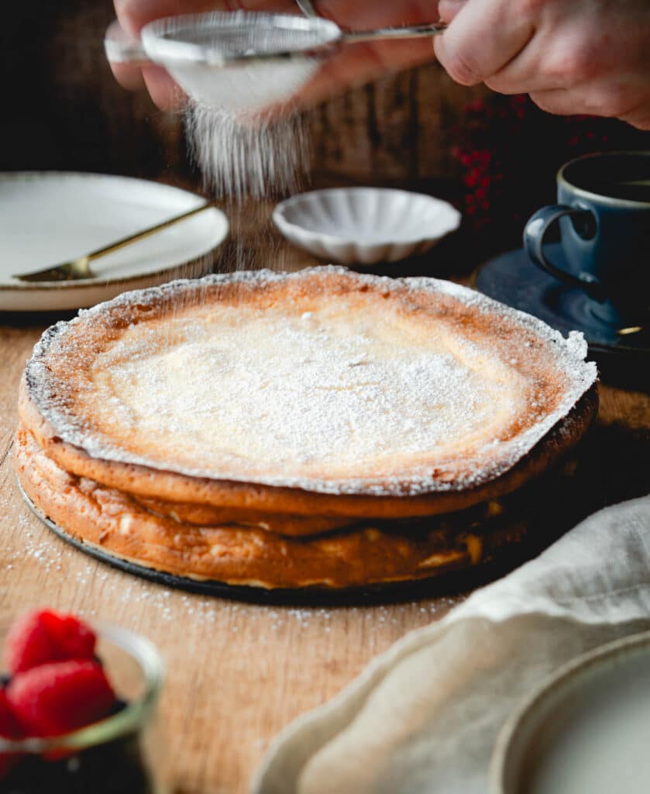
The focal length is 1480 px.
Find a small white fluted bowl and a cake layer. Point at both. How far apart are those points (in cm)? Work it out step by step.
Small white fluted bowl: pixel (365, 224), depth ≈ 84.8 cm
Cake layer: pixel (306, 395), depth ≈ 57.0 cm
Gap across the image ≈ 10.3 cm
Depth gap = 84.8 − 57.0 = 27.8 cm
Distance = √(gap across the image² + depth gap²) = √(10.3² + 27.8²) = 29.6 cm
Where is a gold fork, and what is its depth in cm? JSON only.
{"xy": [86, 260], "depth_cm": 74.7}
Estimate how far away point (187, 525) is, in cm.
51.6
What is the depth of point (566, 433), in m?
0.544
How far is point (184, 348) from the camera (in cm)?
60.5
